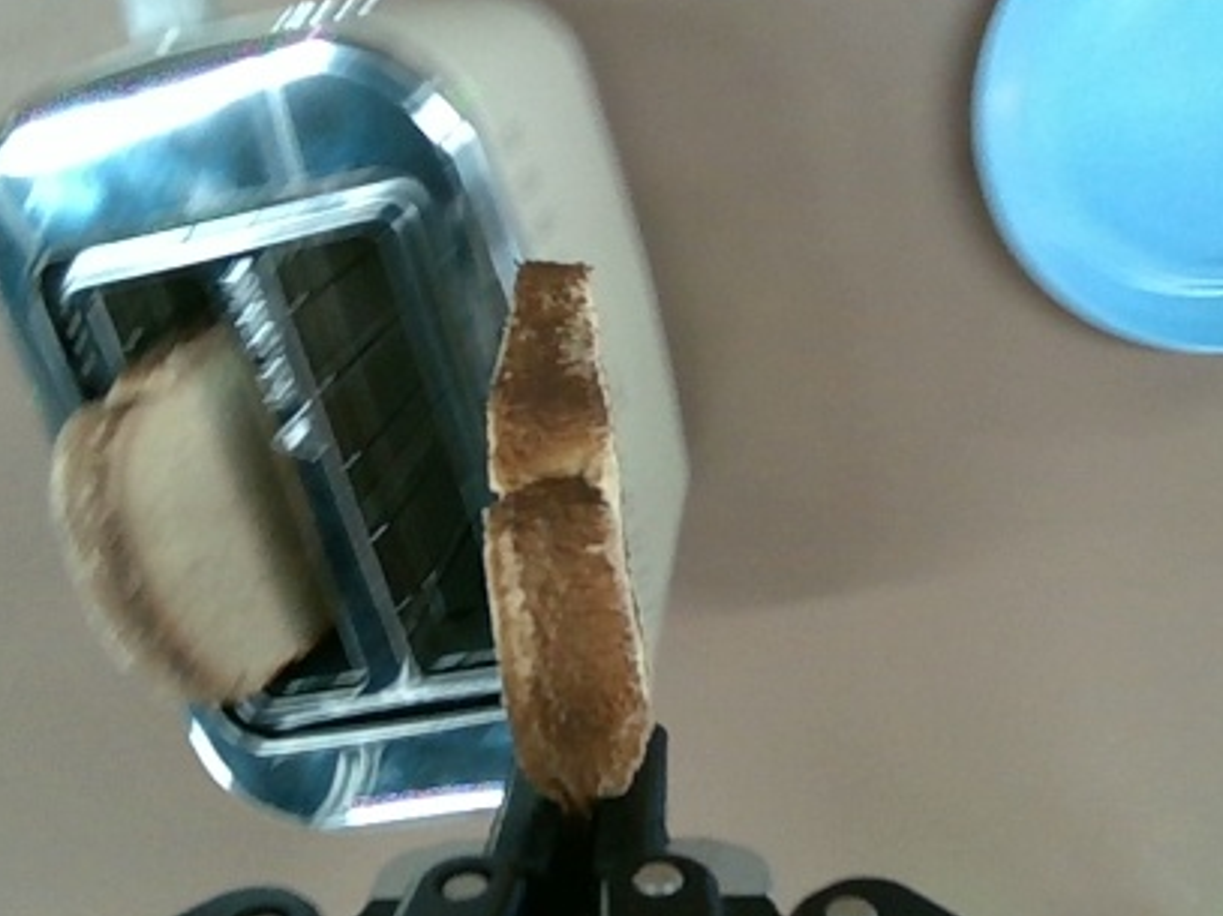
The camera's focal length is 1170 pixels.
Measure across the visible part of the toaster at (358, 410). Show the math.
Real span ≈ 24.5 cm
Opposite edges: (238, 20), (480, 806)
Apparent span = √((480 - 238)² + (806 - 20)²) = 822 px
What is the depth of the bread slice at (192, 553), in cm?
33.1
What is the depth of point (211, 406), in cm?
32.5
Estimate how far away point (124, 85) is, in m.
0.299
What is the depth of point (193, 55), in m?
0.296
